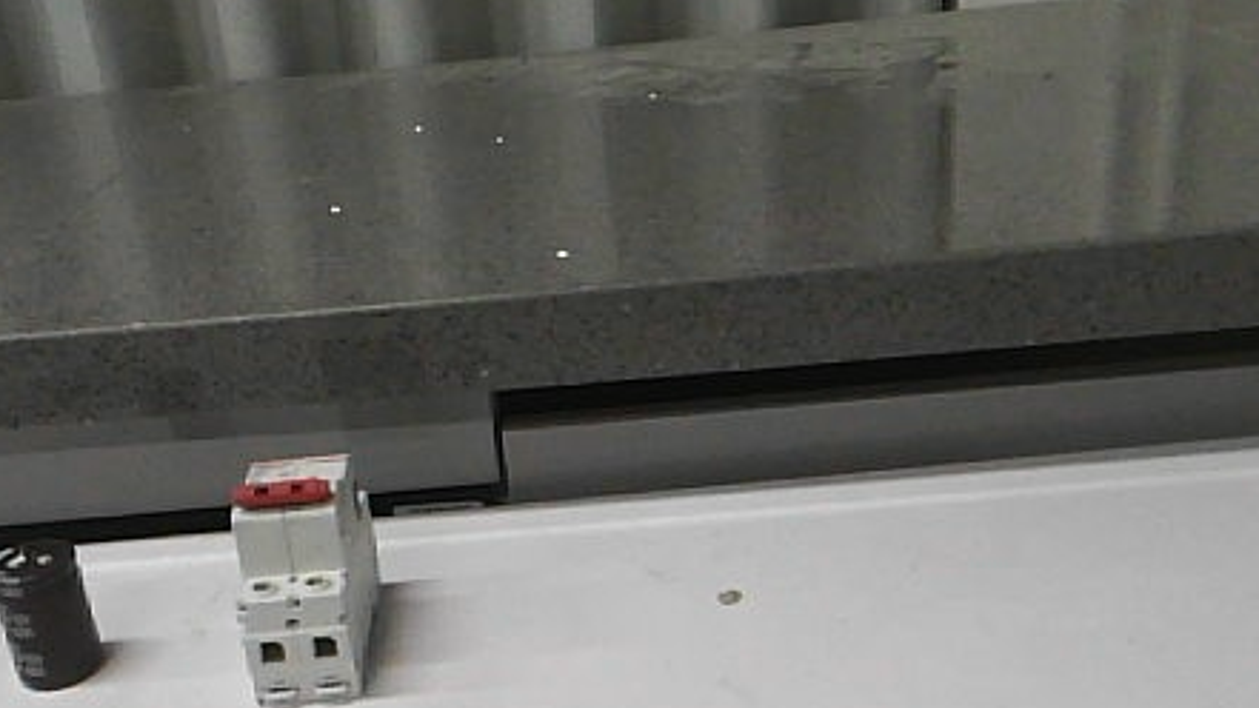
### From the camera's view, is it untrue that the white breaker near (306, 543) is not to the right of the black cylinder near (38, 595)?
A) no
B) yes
B

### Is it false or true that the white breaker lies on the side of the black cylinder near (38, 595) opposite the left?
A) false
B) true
B

